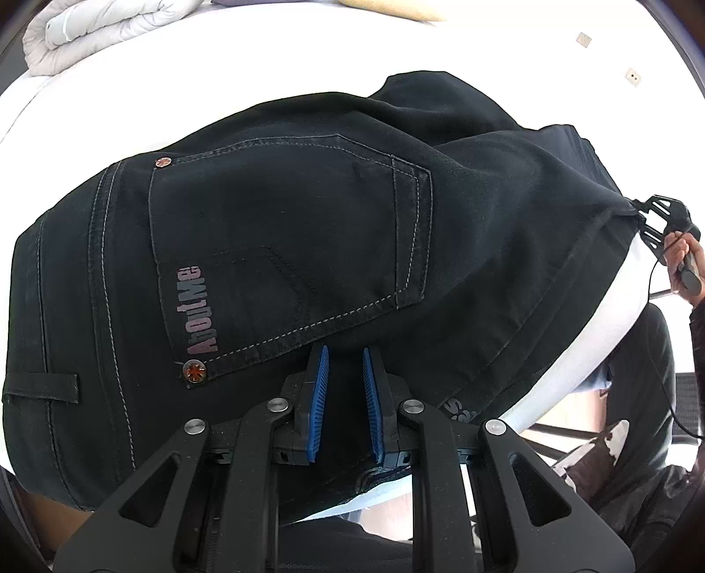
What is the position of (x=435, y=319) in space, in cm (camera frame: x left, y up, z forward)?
(-3.9, -1.4, 12.0)

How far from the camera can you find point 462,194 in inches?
5.02

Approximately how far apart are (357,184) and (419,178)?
33 millimetres

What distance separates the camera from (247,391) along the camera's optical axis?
0.352 feet

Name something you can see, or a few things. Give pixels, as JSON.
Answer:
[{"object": "white bed", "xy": [220, 66]}]

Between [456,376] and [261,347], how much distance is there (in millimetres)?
87

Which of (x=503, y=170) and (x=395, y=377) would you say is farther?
(x=503, y=170)

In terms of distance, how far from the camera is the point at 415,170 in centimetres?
13.2

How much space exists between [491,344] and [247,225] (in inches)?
4.94

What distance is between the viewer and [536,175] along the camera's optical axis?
0.466 ft

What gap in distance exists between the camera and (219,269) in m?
0.111

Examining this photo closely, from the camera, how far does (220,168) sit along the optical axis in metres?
0.116

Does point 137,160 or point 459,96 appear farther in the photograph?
point 459,96

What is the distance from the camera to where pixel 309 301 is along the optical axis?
0.388ft

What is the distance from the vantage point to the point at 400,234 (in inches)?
4.94

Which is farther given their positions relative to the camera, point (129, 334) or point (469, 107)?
point (469, 107)

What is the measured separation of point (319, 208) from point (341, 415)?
0.301 feet

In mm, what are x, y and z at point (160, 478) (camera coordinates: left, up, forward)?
(48, -49, 44)
